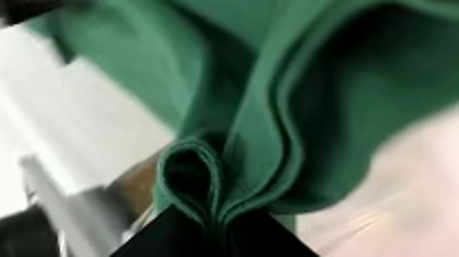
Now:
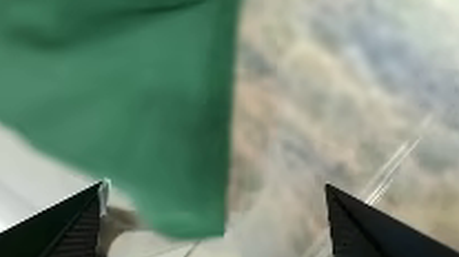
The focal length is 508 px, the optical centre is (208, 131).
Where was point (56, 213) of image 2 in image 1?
on the gripper
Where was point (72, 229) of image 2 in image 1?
on the gripper
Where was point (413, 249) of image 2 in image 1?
on the gripper
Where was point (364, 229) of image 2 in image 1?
on the gripper
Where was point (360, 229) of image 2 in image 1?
on the gripper
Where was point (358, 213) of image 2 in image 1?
on the gripper
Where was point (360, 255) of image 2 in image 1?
on the gripper
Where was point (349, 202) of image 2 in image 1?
on the gripper
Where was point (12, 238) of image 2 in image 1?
on the gripper
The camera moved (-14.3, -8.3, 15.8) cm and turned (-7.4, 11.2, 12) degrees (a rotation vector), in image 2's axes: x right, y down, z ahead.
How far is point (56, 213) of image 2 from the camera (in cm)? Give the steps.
Same point in image 1: it moves with the camera, so can't triangulate
Depth ≈ 13.7 cm
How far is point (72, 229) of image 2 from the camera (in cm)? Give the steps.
Same point in image 1: it moves with the camera, so can't triangulate
Depth ≈ 13.5 cm
